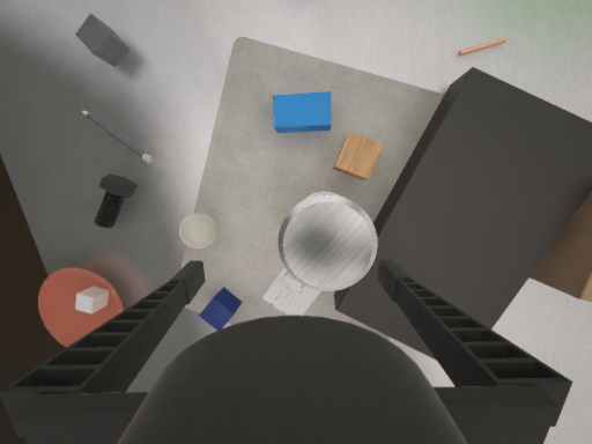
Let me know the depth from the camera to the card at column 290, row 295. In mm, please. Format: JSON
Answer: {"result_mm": 288}
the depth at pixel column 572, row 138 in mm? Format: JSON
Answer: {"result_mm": 201}
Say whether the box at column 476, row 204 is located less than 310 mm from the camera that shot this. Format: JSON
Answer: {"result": true}
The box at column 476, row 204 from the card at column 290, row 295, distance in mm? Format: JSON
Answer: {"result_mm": 218}
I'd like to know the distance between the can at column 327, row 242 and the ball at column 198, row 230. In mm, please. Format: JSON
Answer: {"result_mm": 158}
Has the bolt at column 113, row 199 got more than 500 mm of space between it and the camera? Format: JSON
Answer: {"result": false}
